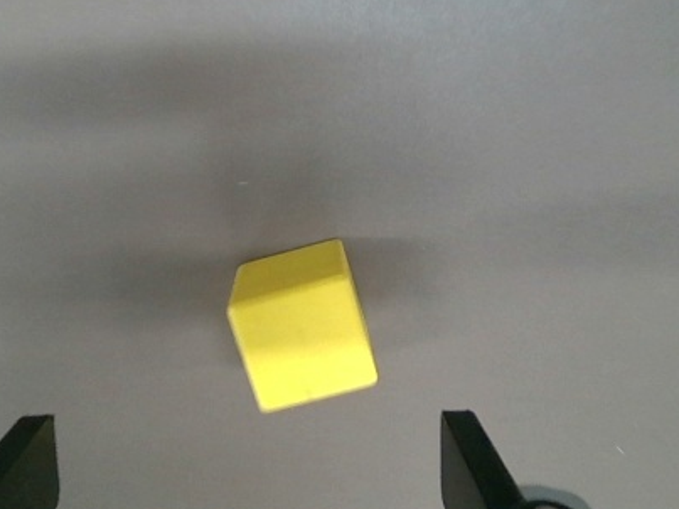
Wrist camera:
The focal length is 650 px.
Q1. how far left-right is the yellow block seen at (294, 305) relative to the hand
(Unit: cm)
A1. Right 1.2 centimeters.

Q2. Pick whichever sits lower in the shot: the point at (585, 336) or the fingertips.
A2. The fingertips.

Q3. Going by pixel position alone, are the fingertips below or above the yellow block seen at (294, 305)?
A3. Below.

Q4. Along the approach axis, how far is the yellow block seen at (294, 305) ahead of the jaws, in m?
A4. Roughly 0.082 meters.

